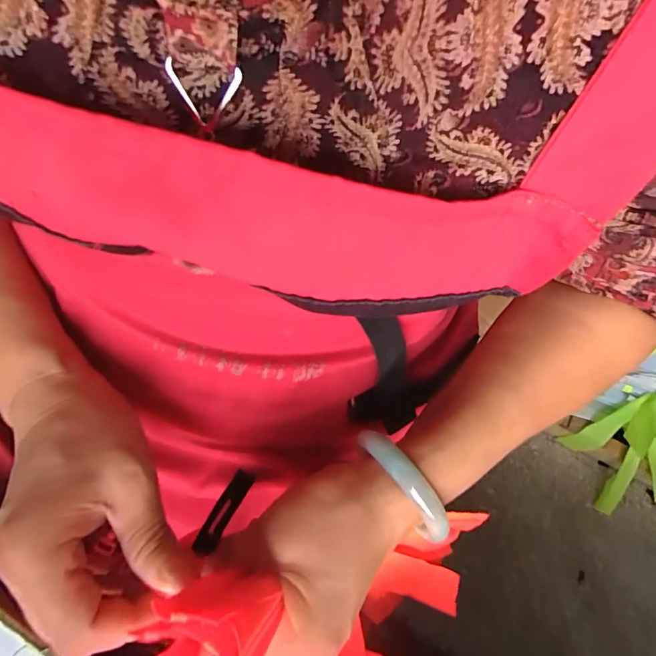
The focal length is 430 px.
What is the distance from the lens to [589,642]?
35.54 inches

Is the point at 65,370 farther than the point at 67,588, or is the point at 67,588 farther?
the point at 65,370

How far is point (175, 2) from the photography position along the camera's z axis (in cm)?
12.6

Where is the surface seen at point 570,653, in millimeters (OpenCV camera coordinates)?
(505, 677, 898)

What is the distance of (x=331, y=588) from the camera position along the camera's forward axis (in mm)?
193

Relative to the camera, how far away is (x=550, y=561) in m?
0.98

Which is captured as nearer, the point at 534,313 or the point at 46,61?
the point at 46,61

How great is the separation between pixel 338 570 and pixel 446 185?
0.17 m

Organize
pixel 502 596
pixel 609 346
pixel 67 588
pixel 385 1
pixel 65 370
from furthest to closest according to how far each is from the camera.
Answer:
1. pixel 502 596
2. pixel 609 346
3. pixel 65 370
4. pixel 67 588
5. pixel 385 1

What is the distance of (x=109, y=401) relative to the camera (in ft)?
0.72

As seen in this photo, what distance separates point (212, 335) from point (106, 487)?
3.47 inches

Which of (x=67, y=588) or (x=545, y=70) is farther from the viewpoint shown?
(x=67, y=588)

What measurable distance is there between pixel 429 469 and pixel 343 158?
158 millimetres

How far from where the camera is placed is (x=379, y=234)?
14.8cm

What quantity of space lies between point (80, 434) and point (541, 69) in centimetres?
23.2

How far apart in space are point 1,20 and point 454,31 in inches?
5.27

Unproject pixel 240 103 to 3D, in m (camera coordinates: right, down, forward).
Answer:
(-0.029, -0.075, 0.145)

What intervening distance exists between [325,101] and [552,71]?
69mm

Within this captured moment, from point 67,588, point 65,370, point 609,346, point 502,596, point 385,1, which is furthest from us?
point 502,596

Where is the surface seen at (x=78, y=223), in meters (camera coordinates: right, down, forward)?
(-0.083, -0.035, 0.144)

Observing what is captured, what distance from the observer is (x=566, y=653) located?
2.943ft

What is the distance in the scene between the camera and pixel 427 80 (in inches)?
5.32

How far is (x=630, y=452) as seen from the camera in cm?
94.9
